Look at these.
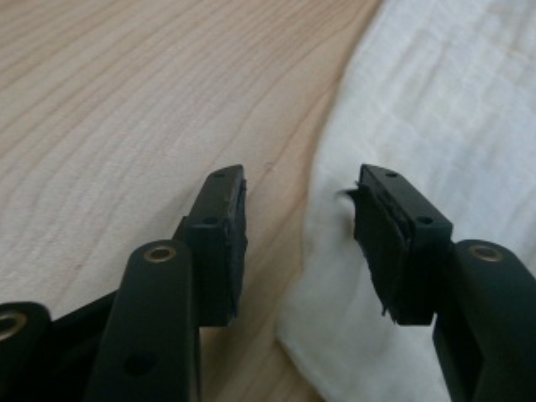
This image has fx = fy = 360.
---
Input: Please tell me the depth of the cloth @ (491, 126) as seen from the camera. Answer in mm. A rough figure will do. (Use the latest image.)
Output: Roughly 141 mm.
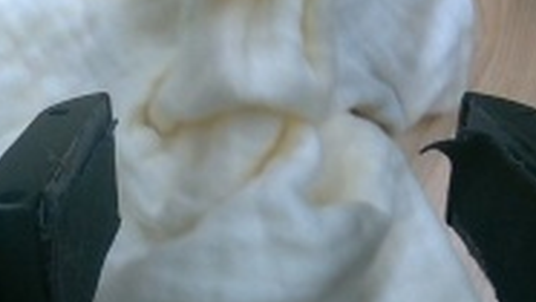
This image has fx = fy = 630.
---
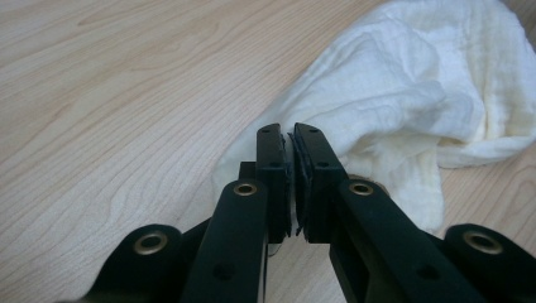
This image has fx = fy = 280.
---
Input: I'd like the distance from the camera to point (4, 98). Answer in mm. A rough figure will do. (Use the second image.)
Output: 129 mm.
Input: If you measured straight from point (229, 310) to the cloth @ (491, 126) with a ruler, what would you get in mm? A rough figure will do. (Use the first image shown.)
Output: Around 127 mm, point to point.
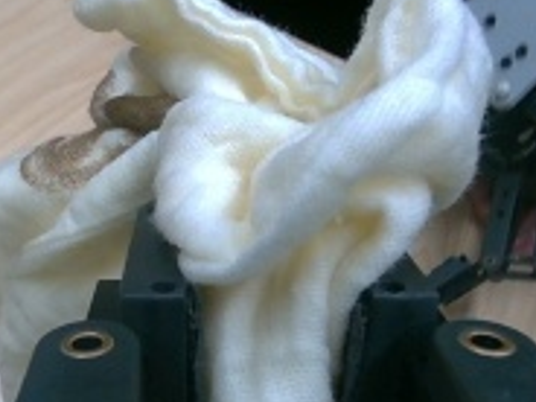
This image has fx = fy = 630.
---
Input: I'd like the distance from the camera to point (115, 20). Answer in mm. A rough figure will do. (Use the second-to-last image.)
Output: Estimated at 209 mm.
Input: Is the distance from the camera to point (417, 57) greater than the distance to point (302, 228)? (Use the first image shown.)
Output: Yep
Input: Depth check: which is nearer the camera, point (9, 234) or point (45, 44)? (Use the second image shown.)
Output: Pretty sure it's point (9, 234).
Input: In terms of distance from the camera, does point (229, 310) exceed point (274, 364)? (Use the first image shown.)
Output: Nope
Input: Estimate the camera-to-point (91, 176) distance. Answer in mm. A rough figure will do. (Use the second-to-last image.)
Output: I'd estimate 153 mm.
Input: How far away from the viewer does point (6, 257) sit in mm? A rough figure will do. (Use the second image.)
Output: Approximately 70 mm.
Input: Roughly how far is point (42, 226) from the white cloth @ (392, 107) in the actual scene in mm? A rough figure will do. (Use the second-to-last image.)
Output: Approximately 198 mm.
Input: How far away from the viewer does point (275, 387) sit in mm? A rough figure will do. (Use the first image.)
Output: Looks like 100 mm.
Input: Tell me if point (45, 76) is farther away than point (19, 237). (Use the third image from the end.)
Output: Yep
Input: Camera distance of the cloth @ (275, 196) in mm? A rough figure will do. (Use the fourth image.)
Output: The cloth @ (275, 196) sits about 87 mm away.
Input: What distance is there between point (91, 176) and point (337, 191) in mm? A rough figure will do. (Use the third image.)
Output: Roughly 141 mm in a straight line.
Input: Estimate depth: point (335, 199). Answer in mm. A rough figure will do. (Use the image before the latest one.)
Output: I'd say 76 mm.
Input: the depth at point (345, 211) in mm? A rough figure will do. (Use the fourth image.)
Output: It's 88 mm away.
